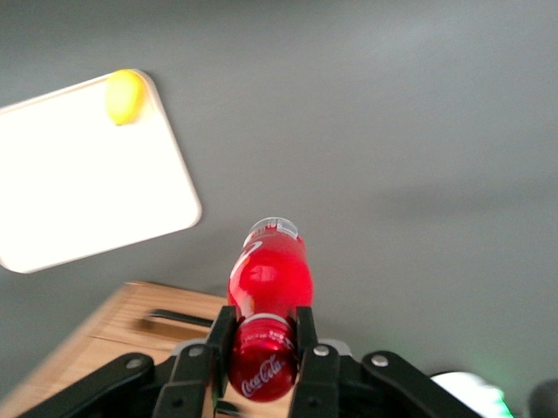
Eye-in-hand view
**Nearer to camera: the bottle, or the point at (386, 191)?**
The bottle.

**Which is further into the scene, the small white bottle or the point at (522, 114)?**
Not in the image.

